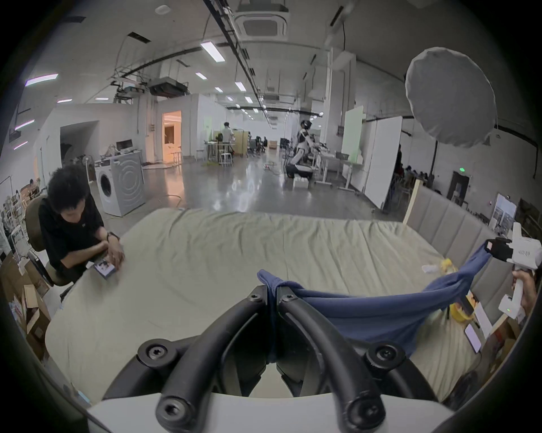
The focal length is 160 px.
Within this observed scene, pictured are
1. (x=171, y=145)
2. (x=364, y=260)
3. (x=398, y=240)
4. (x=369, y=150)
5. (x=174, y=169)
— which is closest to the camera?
(x=364, y=260)

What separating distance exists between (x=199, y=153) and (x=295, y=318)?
707.4cm

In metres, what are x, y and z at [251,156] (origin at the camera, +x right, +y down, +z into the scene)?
(-0.853, -2.639, 6.670)

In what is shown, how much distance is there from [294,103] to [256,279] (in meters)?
7.798

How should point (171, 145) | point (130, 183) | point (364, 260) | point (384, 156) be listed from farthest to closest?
point (171, 145), point (384, 156), point (130, 183), point (364, 260)

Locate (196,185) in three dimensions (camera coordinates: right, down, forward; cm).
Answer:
(-160.0, -67.4, 317.6)

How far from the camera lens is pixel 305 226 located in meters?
0.920

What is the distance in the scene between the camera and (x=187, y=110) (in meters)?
5.058

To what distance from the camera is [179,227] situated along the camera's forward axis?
2.574ft

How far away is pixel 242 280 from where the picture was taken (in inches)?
20.85

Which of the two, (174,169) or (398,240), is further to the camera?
(174,169)

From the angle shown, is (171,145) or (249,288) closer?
(249,288)

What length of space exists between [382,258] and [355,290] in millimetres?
308

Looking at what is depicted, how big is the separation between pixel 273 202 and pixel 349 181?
267.2 cm

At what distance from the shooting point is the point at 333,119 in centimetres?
477.3

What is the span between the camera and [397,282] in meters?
0.524

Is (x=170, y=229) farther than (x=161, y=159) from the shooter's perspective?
No

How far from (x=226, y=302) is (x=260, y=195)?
2.515 meters

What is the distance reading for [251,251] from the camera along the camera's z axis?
685mm

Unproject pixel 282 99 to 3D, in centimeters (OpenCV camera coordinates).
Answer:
(52.1, -536.3, 600.5)

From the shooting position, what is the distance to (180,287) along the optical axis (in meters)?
0.461

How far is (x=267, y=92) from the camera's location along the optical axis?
5888 mm

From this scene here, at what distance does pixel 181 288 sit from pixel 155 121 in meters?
7.909
